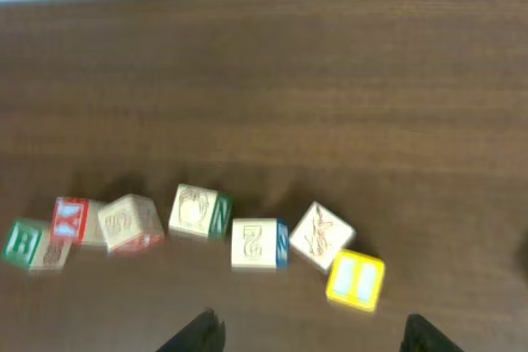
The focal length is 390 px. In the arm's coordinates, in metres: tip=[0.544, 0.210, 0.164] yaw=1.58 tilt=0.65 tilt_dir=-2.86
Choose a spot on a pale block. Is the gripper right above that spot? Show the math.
Pale block: pixel (321, 235)
Where the gripper would land: (358, 294)
Error right in the image ~ -0.022 m
Error up in the image ~ 0.035 m
Image right, in the arm's axes = (cos(yaw), sin(yaw)) = (cos(1.58), sin(1.58)) = (-0.009, 1.000)
Image up, in the arm's axes = (-sin(yaw), cos(yaw)) = (-1.000, -0.009)
Move = error right * image right + error up * image up = -0.022 * (-0.009, 1.000) + 0.035 * (-1.000, -0.009) = (-0.035, -0.022) m
New position = tip + move = (0.544, 0.210) + (-0.035, -0.022) = (0.509, 0.188) m
Distance to move = sqrt((-0.035)**2 + (-0.022)**2) = 0.041 m
Lined up (within 0.02 m)? 0.041 >= 0.02, so no
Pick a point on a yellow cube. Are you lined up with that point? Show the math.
Yellow cube: pixel (356, 276)
Where the gripper would land: (358, 294)
Error right in the image ~ -0.001 m
Error up in the image ~ 0.011 m
Image right, in the arm's axes = (cos(yaw), sin(yaw)) = (cos(1.58), sin(1.58)) = (-0.009, 1.000)
Image up, in the arm's axes = (-sin(yaw), cos(yaw)) = (-1.000, -0.009)
Move = error right * image right + error up * image up = -0.001 * (-0.009, 1.000) + 0.011 * (-1.000, -0.009) = (-0.011, -0.001) m
New position = tip + move = (0.544, 0.210) + (-0.011, -0.001) = (0.533, 0.209) m
Distance to move = sqrt((-0.011)**2 + (-0.001)**2) = 0.011 m
Lined up (within 0.02 m)? 0.011 < 0.02, so yes
